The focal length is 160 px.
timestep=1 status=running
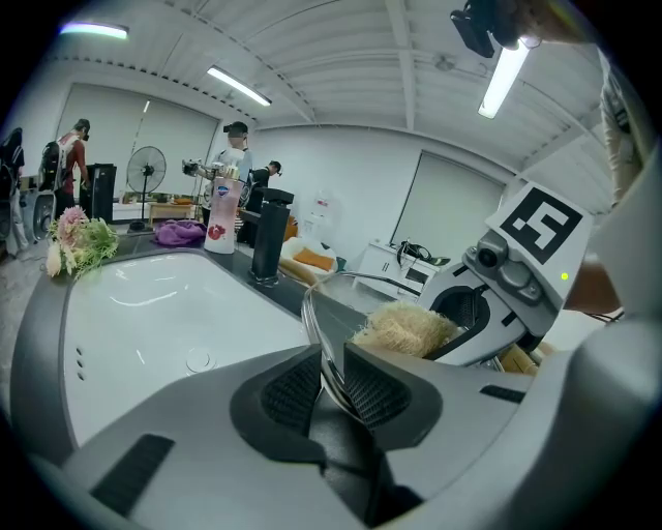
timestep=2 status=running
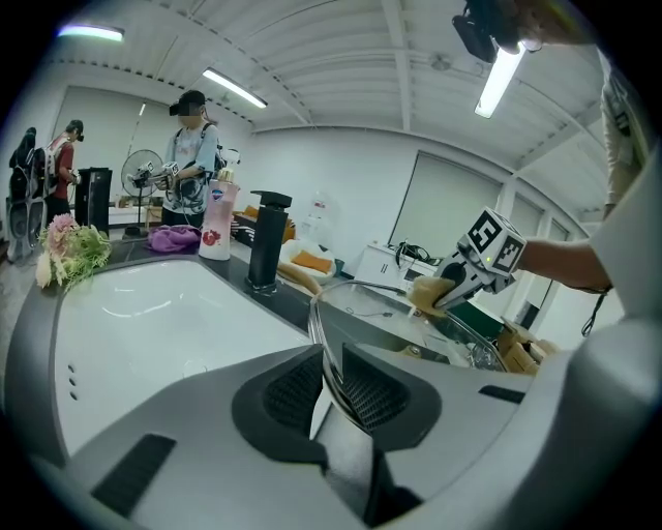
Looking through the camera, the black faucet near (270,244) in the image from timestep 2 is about 0.26 metres away.
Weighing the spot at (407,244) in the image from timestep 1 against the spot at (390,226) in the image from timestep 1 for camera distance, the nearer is the spot at (407,244) in the image from timestep 1.
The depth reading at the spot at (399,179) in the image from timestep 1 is 2.42 metres.
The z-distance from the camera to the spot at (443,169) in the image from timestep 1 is 2.14 metres.
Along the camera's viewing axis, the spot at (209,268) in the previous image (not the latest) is 0.28 metres out.
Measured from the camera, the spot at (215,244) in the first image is 0.33 metres away.
